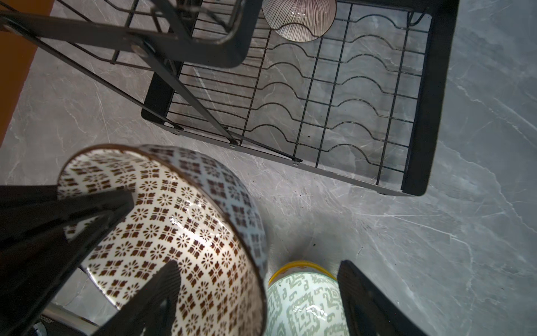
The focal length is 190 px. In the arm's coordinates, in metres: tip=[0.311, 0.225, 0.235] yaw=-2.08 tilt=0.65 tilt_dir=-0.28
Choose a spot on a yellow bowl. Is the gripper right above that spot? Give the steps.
Yellow bowl: at (299, 264)
Where the gripper would land: (259, 270)
Offset right in the image ~ 0.024 m
Offset up in the image ~ -0.047 m (as if seen from straight overhead; perspective puts the point's pixel above the landing spot)
Image right, in the arm's axes = (cos(yaw), sin(yaw)) = (cos(-2.08), sin(-2.08)) = (-0.487, -0.873)
Image up, in the arm's axes = (-sin(yaw), cos(yaw)) = (0.873, -0.487)
Move = offset right * image right + offset up * image up = 0.024 * (-0.487, -0.873) + (-0.047) * (0.873, -0.487) = (-0.053, 0.002) m
New position = tip + move = (0.311, 0.225) + (-0.053, 0.002) = (0.258, 0.227) m
Distance to move = sqrt((-0.053)**2 + 0.002**2) = 0.053 m
Lined up (within 0.02 m)? 0.053 >= 0.02, so no
